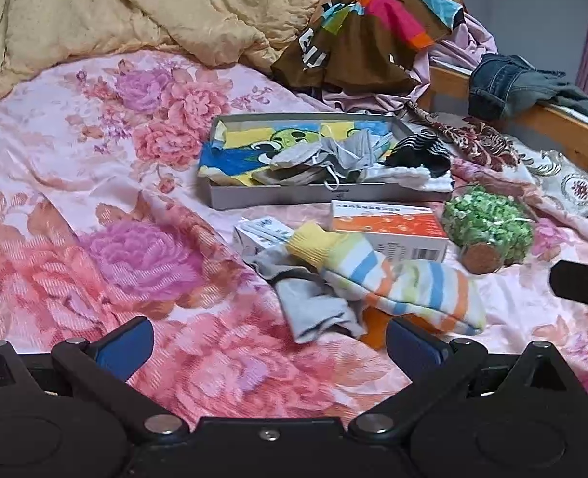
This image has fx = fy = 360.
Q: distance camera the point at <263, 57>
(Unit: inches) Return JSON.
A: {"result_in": 29.4}
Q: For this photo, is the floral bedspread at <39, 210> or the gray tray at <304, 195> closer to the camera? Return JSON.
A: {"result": "floral bedspread"}
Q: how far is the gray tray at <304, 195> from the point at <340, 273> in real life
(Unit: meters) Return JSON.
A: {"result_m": 0.215}
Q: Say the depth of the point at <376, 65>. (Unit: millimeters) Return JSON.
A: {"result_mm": 690}
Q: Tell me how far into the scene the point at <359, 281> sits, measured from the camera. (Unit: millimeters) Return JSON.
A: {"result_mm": 263}
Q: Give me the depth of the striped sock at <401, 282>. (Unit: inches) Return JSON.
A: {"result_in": 10.7}
